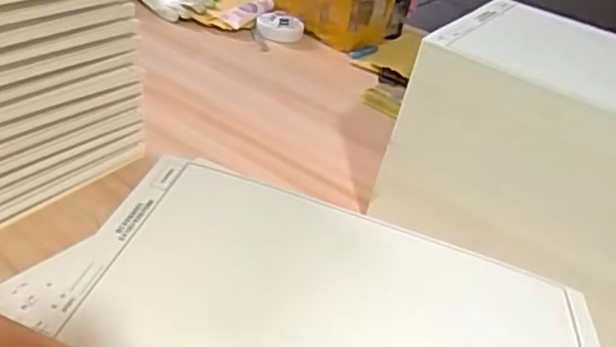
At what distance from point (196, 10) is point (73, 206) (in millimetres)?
654

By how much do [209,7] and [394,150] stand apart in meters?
0.670

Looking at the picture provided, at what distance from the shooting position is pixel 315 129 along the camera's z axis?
3.353ft

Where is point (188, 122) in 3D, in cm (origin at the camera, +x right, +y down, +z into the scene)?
(-18.5, -7.9, 98.5)

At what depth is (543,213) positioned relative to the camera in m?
0.727

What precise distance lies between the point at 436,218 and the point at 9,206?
18.79 inches

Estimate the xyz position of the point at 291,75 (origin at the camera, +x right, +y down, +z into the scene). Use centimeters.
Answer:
(-3.5, -18.0, 118.9)

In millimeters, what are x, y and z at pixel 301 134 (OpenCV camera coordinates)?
(-15, -61, 1008)

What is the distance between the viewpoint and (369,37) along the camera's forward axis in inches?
53.28

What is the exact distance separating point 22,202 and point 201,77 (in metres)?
0.494

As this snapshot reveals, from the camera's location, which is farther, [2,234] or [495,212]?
[495,212]

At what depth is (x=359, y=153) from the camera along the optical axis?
0.963 m

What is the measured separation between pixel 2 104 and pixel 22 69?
4.0cm

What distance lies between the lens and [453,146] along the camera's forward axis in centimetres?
75.6

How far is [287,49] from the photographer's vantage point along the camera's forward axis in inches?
49.99

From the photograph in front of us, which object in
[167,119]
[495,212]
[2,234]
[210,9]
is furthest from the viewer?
[210,9]

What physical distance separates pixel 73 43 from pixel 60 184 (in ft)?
0.556

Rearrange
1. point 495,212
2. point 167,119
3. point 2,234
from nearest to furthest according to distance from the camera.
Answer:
point 2,234, point 495,212, point 167,119

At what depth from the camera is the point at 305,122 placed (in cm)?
104.6

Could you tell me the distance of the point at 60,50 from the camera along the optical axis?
648 mm

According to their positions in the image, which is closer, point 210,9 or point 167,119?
point 167,119

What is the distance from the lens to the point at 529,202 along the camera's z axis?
0.731 metres
